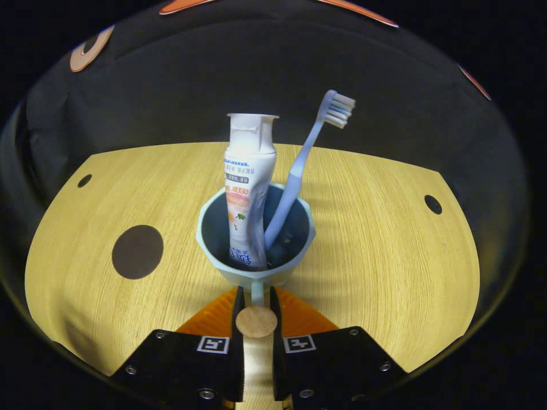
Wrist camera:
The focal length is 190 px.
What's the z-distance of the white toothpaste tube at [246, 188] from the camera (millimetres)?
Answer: 101
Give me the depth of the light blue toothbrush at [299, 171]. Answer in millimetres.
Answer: 115
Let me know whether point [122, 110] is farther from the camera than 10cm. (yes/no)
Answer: Yes
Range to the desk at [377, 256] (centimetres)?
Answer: 20.9
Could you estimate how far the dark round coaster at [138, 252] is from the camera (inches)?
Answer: 7.5
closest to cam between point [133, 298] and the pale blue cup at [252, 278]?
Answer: pale blue cup at [252, 278]
